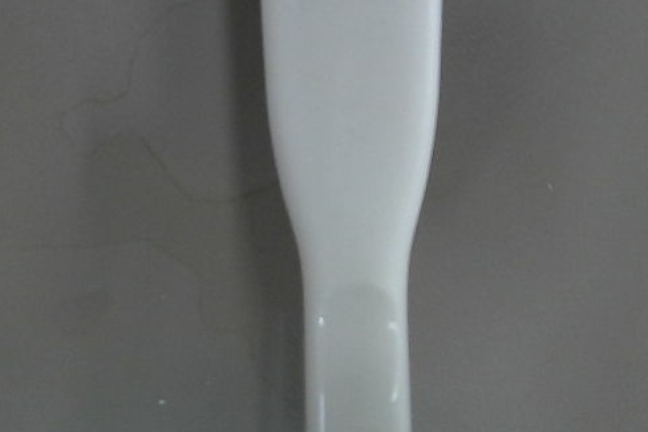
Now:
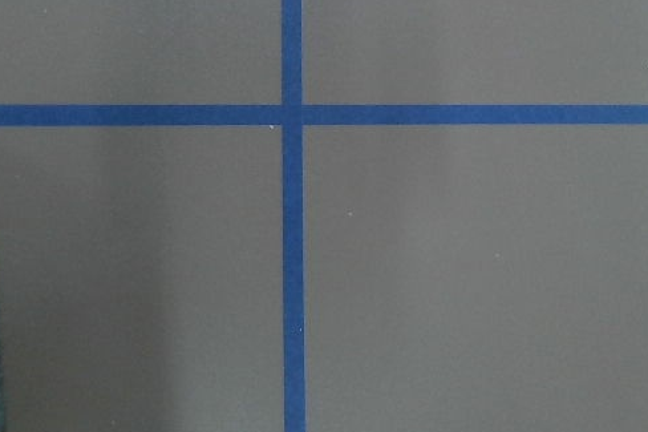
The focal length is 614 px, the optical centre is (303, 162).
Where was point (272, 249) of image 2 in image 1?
out of view
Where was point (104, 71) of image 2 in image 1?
out of view
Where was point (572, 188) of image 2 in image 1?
out of view
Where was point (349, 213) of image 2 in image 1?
out of view
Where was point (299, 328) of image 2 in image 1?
out of view
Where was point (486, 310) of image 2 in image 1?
out of view
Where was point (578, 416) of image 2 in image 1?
out of view
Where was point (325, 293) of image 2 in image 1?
out of view
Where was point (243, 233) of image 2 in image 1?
out of view
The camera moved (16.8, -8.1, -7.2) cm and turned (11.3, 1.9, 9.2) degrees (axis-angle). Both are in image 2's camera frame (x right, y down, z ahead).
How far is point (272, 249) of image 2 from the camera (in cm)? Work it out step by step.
Match in image 1: out of view, so can't triangulate
Estimated depth ≈ 29.2 cm
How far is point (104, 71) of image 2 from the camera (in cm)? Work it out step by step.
Match in image 1: out of view, so can't triangulate
Estimated depth ≈ 28.8 cm
